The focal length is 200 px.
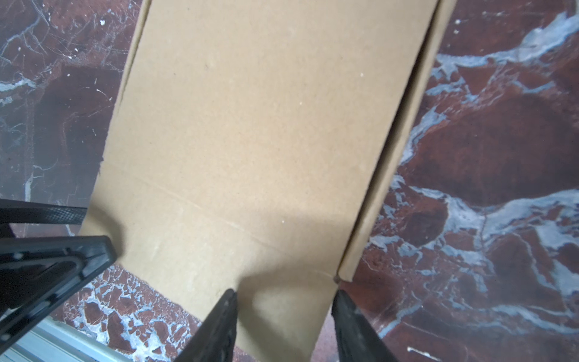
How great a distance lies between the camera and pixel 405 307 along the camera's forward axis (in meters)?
0.123

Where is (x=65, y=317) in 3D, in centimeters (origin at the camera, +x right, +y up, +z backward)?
(-22.3, -13.0, -21.0)

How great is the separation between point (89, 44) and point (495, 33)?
0.332 m

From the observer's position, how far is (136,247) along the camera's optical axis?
0.113 m

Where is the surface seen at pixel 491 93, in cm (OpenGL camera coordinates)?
(11.7, 4.7, -11.4)

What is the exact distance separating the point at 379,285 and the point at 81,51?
33.6 cm

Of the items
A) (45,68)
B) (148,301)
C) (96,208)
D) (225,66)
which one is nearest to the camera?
(225,66)

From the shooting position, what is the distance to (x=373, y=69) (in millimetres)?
83

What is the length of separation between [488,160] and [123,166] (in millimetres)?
207

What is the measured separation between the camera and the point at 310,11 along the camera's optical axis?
0.297 ft

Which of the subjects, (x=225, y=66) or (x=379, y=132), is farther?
(x=225, y=66)

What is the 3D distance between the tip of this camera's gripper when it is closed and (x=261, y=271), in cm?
1.5

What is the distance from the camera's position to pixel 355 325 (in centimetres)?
7.0

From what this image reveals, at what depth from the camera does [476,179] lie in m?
0.115

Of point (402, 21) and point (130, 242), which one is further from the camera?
point (130, 242)

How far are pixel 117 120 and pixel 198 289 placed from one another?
0.341 feet

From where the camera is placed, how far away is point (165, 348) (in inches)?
6.79

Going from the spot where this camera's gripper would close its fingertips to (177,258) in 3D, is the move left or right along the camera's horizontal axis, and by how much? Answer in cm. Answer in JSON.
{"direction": "left", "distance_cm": 5.2}

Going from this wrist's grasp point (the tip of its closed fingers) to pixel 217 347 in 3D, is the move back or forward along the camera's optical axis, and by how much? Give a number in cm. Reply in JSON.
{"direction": "back", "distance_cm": 2.6}

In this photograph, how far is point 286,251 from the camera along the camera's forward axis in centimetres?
9.0

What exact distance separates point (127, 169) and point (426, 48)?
0.156m

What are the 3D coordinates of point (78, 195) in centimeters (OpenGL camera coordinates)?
(-20.7, -1.2, -20.8)

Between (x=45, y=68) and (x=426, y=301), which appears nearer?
(x=426, y=301)

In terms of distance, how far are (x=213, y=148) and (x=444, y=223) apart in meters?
0.135

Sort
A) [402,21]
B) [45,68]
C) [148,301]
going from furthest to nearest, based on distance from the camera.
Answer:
[45,68], [148,301], [402,21]

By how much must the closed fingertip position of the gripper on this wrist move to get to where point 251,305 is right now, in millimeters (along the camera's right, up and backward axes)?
(-13, -2, 1)

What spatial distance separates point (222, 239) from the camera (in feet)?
0.322
